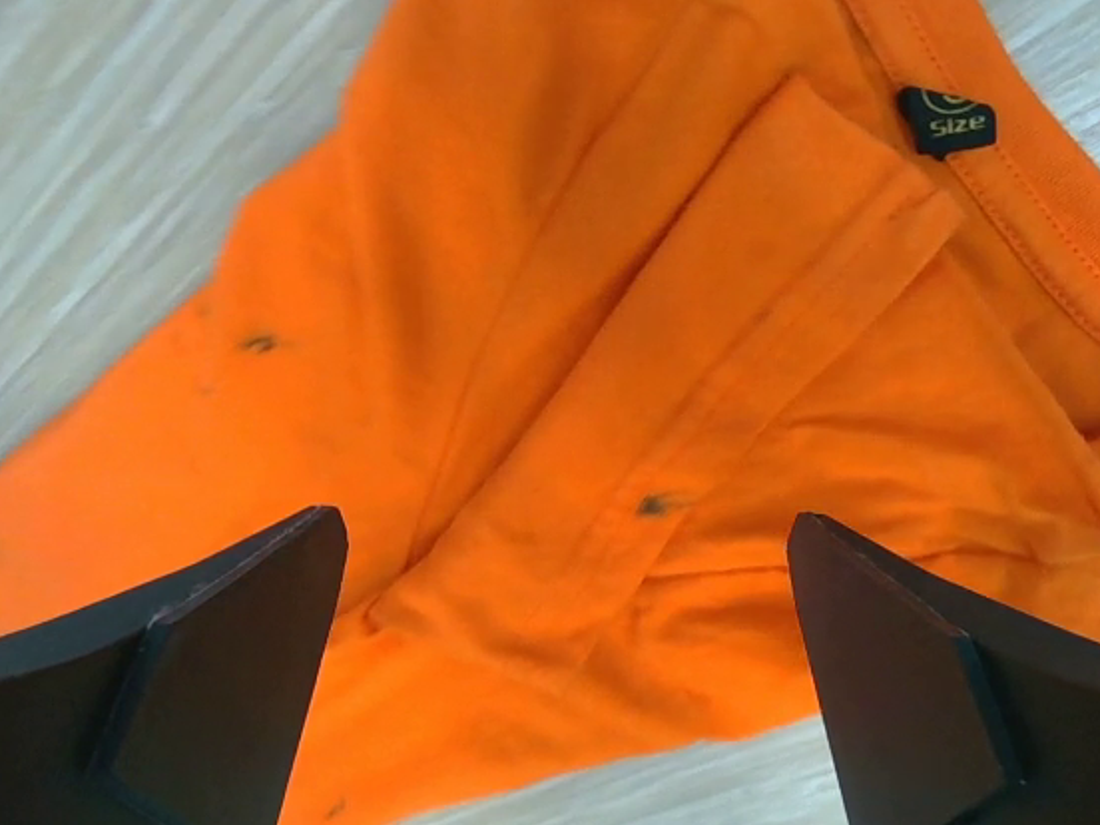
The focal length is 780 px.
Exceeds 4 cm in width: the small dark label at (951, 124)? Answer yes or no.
no
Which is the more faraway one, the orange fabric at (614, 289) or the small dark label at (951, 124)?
orange fabric
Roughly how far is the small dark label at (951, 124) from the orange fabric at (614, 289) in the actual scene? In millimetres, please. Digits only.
83
